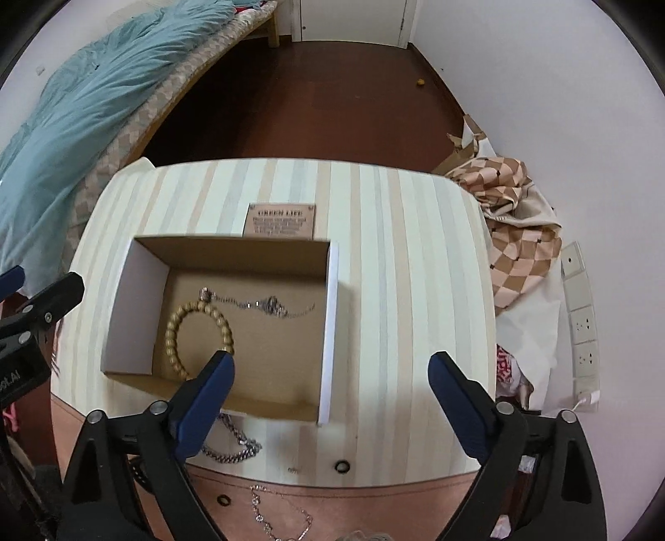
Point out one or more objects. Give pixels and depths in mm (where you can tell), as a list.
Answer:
- small pink label plate (280, 220): 257 mm
- small dark ring (341, 465)
- thin silver chain (258, 303)
- fine necklace (274, 516)
- heavier silver link bracelet (233, 451)

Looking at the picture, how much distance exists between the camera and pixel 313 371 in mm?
210

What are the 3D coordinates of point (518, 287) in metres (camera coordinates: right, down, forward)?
(0.443, 0.012, 0.489)

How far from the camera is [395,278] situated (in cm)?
24.0

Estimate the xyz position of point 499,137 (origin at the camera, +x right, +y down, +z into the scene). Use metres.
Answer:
(0.656, -0.565, 0.718)

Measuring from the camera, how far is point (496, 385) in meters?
0.52

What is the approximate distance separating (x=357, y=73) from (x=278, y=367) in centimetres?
162.0

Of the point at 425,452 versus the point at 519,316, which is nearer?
the point at 425,452

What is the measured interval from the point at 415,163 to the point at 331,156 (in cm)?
32.7

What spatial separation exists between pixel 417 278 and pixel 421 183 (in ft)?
0.41

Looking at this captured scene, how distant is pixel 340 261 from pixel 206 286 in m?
0.13

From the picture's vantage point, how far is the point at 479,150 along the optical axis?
0.62 m

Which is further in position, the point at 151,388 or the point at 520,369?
the point at 520,369

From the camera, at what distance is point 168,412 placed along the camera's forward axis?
0.211 feet

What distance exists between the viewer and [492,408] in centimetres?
6.5

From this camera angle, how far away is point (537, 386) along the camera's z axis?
411 mm

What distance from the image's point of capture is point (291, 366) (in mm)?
211

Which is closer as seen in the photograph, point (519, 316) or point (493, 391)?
point (493, 391)
